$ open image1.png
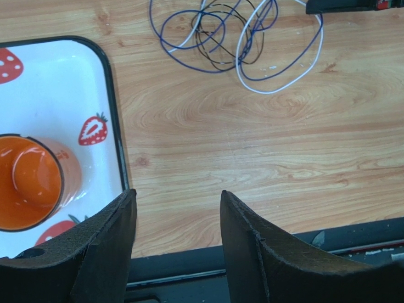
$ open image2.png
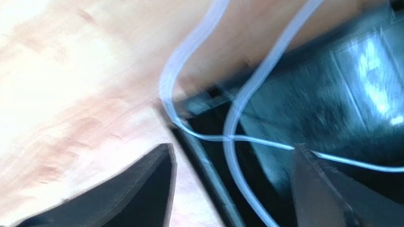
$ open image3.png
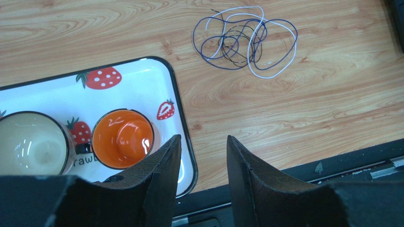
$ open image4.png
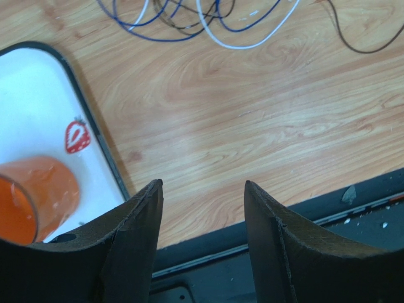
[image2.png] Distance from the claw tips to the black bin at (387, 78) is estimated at 13.3 centimetres.
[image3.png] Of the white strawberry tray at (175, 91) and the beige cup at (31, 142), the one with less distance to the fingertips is the white strawberry tray.
